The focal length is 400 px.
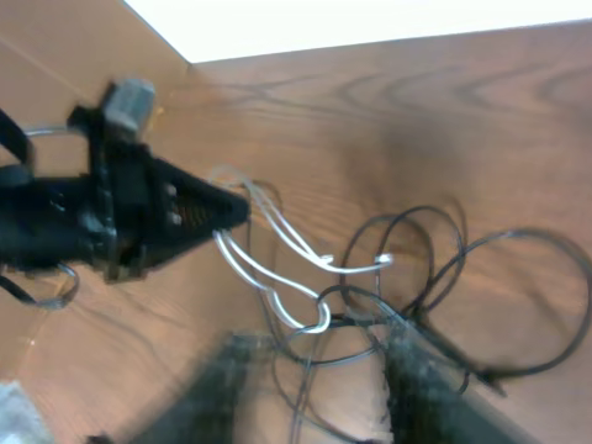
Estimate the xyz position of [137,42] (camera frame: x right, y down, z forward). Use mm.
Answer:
(-355, -403, 899)

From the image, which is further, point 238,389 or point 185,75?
point 185,75

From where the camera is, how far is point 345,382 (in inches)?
17.24

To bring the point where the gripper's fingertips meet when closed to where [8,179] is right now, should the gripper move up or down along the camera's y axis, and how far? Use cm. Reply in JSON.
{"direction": "up", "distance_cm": 5.8}

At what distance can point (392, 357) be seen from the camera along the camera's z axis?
0.076m

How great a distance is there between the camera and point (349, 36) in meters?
0.662

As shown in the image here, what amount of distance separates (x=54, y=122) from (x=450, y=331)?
83.1cm

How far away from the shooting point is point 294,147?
25.44 inches

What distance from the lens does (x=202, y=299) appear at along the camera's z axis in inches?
24.39

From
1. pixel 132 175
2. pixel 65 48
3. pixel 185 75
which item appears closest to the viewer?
pixel 132 175

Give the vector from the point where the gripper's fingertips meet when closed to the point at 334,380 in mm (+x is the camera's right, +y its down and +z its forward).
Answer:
(41, 143, 352)

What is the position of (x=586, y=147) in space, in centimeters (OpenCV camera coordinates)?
(29.7, -7.6, 39.6)

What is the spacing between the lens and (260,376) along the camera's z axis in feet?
1.655

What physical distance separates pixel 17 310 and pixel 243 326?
1.895 ft

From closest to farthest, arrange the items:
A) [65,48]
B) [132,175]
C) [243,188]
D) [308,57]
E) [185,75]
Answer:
[132,175], [243,188], [308,57], [65,48], [185,75]

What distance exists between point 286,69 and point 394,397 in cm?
75.0

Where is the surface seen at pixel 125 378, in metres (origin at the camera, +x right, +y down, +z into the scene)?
(-0.272, 0.250, 0.645)

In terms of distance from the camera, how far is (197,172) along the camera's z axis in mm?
774

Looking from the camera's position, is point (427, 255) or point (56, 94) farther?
point (56, 94)

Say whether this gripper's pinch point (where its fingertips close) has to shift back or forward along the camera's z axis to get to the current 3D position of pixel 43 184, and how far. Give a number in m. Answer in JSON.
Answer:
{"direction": "forward", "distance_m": 0.136}

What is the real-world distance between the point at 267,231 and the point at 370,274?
0.623ft

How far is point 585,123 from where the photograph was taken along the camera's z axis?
0.406 metres

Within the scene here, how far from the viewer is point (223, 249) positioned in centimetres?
63.6

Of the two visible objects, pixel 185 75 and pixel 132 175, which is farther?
pixel 185 75

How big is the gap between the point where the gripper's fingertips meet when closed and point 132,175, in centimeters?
18.9

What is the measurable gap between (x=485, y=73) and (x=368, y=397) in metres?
0.419

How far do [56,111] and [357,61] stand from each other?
611mm
